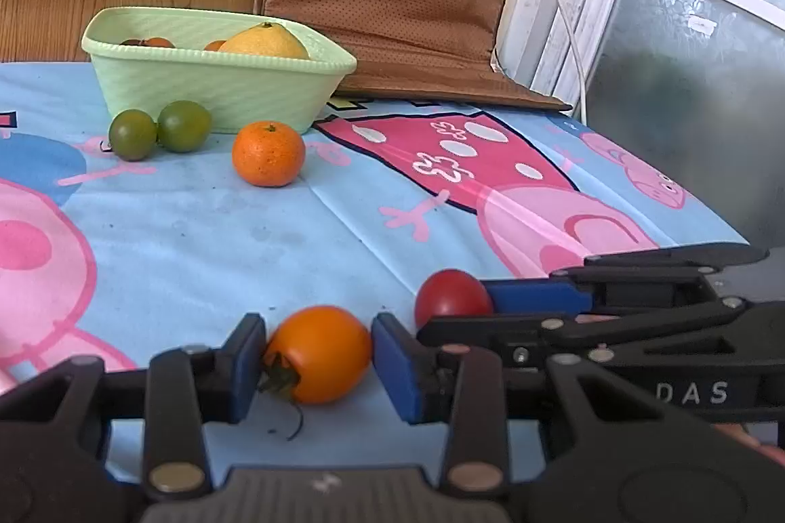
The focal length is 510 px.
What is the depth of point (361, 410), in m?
0.157
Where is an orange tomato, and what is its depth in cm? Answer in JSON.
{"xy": [318, 353], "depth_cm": 14.3}
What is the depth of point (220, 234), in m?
0.222
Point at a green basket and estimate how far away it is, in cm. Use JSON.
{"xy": [243, 90], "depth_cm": 29.4}
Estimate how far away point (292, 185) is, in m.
0.271
